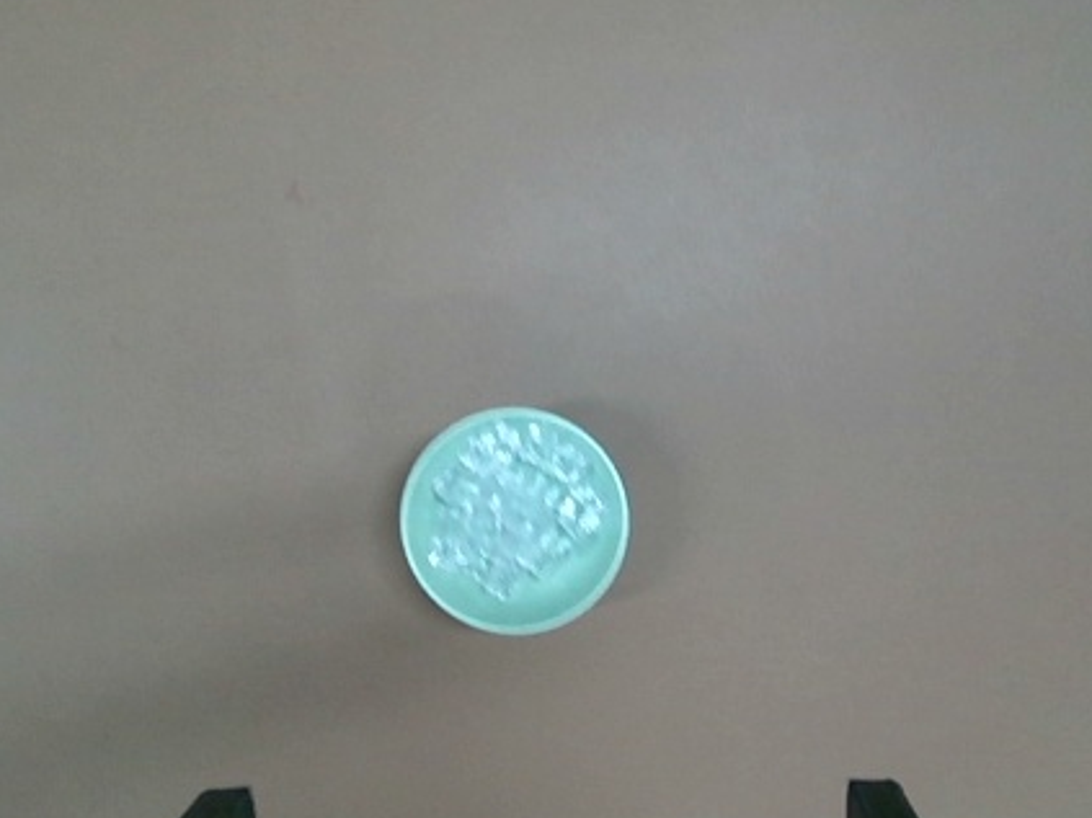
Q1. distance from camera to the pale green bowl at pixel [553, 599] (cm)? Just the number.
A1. 61.9

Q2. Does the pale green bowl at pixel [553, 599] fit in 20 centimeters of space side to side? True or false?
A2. true

